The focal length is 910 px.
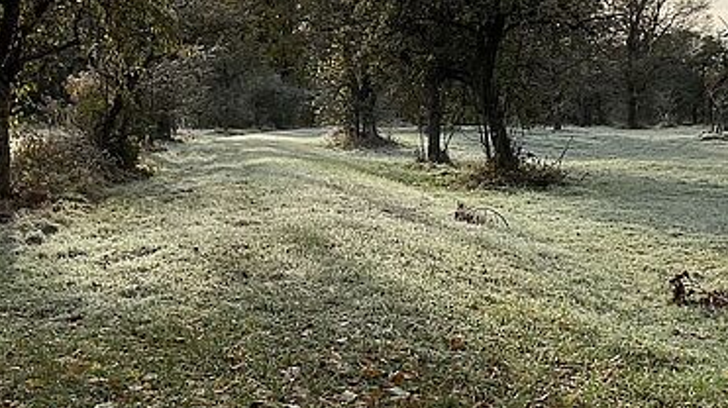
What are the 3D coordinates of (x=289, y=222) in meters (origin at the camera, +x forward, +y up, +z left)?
(13.74, -0.28, 1.15)

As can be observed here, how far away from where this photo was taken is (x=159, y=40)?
1699cm

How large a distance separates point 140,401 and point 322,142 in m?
32.6

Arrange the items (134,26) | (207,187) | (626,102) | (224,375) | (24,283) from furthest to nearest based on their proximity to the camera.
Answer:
1. (626,102)
2. (207,187)
3. (134,26)
4. (24,283)
5. (224,375)

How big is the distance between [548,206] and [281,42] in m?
44.8

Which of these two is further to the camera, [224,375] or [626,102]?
[626,102]

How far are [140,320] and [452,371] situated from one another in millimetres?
3118

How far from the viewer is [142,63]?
874 inches

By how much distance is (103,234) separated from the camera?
44.4 ft

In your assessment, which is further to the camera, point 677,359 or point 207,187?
point 207,187

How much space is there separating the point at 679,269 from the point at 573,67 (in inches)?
1142

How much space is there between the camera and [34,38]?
54.4ft

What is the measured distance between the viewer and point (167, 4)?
53.4ft

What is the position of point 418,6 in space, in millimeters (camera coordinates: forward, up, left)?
(23253, 5073, -1389)

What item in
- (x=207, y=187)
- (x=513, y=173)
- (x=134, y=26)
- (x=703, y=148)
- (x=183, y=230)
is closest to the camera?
(x=183, y=230)

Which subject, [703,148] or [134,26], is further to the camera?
[703,148]

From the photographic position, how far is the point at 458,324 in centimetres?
895

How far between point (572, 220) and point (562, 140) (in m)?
27.4

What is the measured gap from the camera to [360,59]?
26.3 m

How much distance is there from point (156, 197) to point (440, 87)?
1326cm

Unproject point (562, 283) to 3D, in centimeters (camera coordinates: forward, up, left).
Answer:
(1132, -97, -243)

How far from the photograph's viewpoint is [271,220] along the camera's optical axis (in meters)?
14.3

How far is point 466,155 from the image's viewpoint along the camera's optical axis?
108 feet
